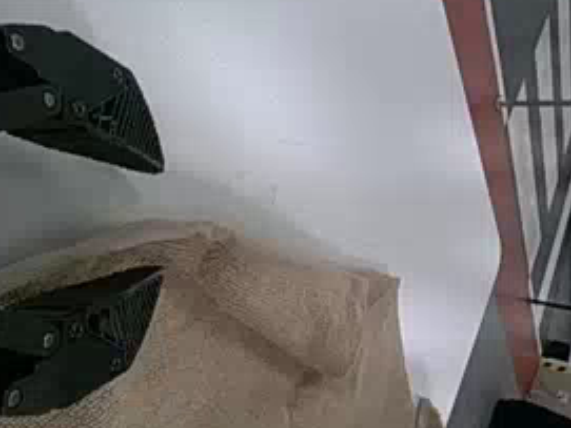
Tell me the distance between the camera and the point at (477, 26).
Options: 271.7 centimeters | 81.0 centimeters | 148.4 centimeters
271.7 centimeters
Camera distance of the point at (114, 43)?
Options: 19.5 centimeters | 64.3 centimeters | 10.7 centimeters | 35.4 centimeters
19.5 centimeters
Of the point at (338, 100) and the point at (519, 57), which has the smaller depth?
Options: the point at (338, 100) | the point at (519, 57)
the point at (338, 100)
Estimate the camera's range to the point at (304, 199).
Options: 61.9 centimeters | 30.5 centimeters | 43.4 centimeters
30.5 centimeters
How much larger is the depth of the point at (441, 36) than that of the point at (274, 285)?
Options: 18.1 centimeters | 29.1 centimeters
18.1 centimeters
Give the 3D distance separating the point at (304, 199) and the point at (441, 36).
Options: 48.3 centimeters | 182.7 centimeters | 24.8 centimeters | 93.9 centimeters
24.8 centimeters
